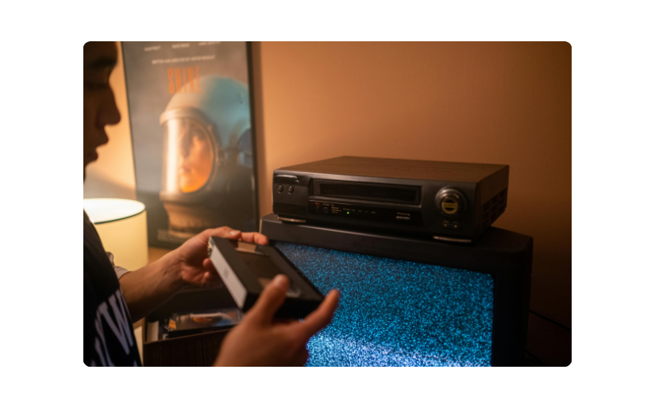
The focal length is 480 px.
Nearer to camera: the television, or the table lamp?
The television.
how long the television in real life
18.4 inches.
